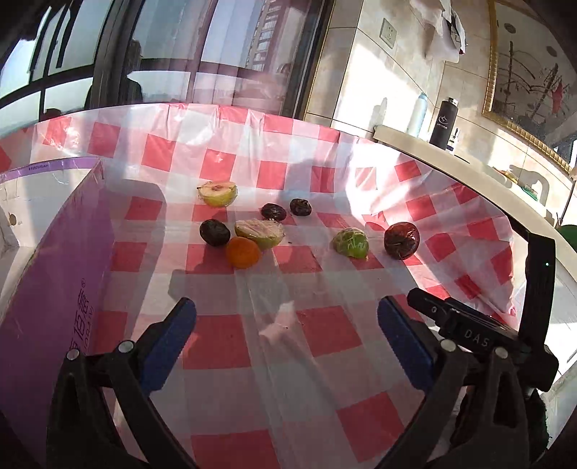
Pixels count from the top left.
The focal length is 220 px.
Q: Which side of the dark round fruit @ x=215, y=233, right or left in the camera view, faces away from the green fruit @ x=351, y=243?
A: left
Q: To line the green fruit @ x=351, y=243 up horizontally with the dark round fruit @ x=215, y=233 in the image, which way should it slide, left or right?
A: left
